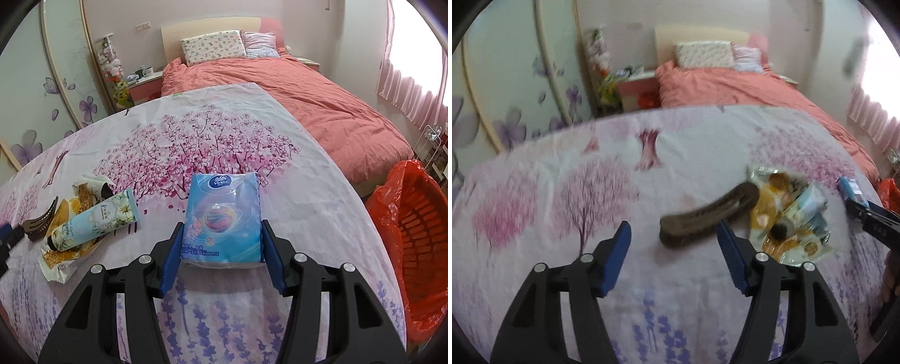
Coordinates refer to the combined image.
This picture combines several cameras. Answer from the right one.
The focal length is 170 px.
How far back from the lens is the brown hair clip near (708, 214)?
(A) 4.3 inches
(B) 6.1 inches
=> (B) 6.1 inches
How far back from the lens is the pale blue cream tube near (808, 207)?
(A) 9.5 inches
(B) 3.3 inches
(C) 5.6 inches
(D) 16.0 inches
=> (C) 5.6 inches
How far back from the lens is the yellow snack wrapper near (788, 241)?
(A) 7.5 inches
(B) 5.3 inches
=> (B) 5.3 inches
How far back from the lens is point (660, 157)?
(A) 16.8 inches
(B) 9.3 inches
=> (B) 9.3 inches
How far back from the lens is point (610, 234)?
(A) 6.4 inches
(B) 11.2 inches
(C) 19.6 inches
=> (A) 6.4 inches
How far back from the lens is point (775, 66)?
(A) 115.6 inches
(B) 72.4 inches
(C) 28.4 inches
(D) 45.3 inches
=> (B) 72.4 inches
